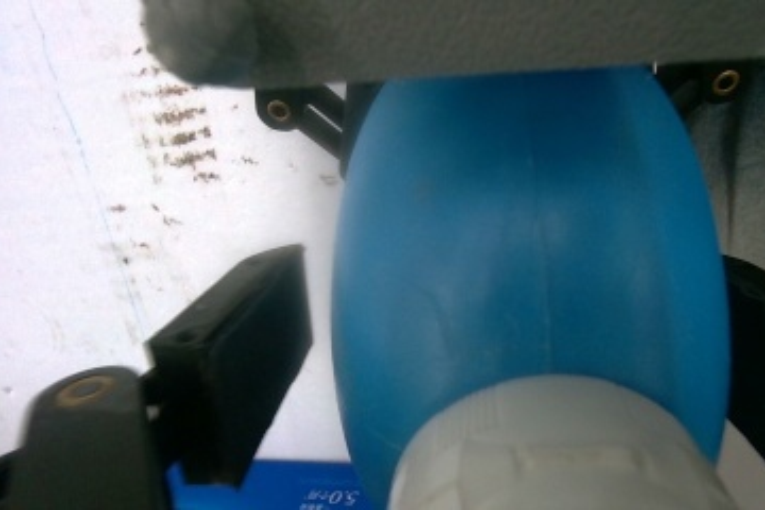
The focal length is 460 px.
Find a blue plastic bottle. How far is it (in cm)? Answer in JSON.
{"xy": [528, 262], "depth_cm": 6.1}
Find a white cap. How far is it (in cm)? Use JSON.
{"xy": [551, 440], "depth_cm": 5.1}
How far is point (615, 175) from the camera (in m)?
0.06
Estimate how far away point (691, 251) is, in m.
0.06
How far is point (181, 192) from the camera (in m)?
0.25
